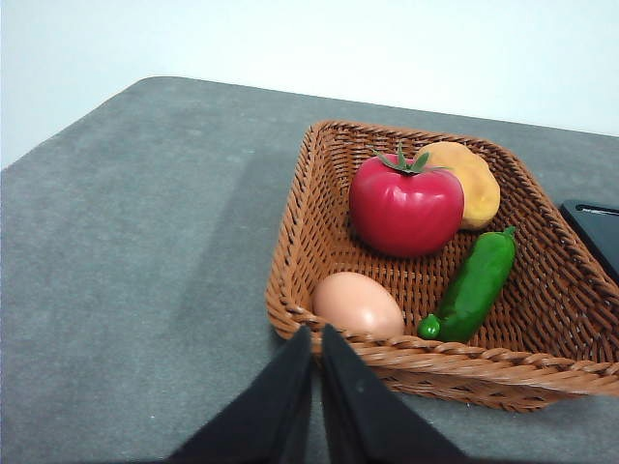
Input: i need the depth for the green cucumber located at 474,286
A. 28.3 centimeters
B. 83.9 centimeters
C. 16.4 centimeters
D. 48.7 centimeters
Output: A
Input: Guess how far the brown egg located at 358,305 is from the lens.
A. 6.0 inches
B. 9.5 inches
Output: B
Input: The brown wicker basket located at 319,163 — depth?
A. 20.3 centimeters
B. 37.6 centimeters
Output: B
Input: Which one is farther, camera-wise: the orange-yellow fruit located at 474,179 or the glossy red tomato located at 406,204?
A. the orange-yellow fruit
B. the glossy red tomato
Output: A
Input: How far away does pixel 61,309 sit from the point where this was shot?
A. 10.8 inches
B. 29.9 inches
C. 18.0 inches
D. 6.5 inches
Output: A
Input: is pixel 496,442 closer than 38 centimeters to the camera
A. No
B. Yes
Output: B
